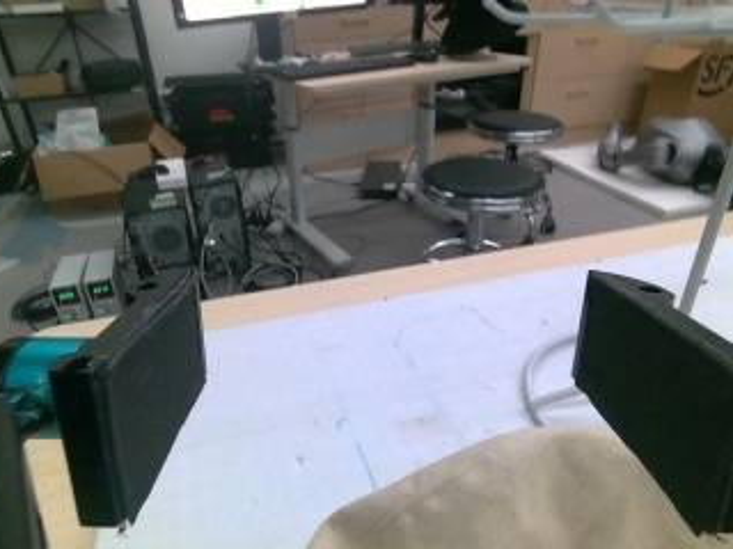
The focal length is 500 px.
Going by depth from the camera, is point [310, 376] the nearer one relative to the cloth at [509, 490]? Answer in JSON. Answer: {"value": false}
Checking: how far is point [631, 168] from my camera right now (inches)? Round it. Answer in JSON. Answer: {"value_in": 98}
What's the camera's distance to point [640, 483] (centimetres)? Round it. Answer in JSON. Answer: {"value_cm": 17}
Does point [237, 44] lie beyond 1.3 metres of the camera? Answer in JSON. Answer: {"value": true}
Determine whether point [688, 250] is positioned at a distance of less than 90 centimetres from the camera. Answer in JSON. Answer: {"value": true}
